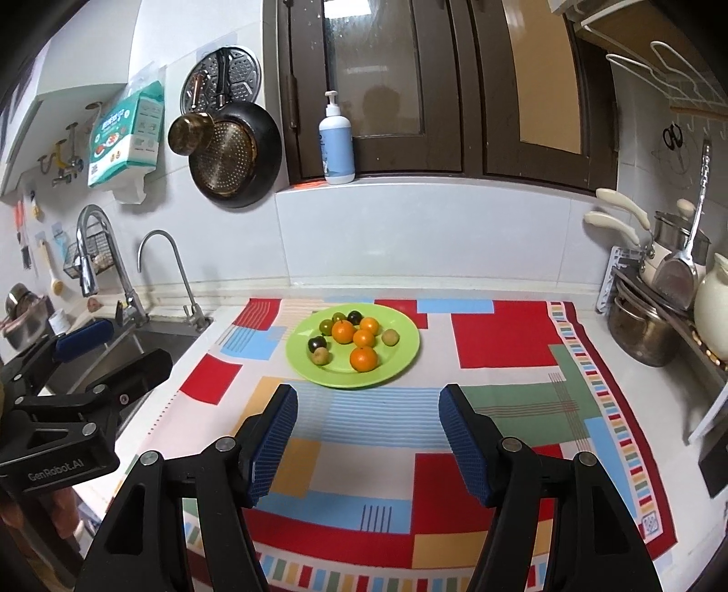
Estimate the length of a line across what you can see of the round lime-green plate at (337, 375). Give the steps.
Physical size ≈ 21.7 cm
Edge pixels: (286, 346), (419, 346)
Size in the image = 419 − 286 = 133 px
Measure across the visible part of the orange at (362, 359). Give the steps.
Physical size ≈ 4.0 cm
Edge pixels: (349, 361), (377, 357)
Size in the image = √((377 − 349)² + (361 − 357)²) = 28 px
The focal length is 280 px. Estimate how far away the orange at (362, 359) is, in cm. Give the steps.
Distance from the camera = focal length × physical size ÷ size in the image = 280 × 4.0 ÷ 28 = 40.0 cm
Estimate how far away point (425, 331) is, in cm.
49.2
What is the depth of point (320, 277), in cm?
58.2
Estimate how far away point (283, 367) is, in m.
0.43
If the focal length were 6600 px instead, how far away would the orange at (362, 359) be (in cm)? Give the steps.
Distance from the camera = focal length × physical size ÷ size in the image = 6600 × 4.0 ÷ 28 = 942.9 cm
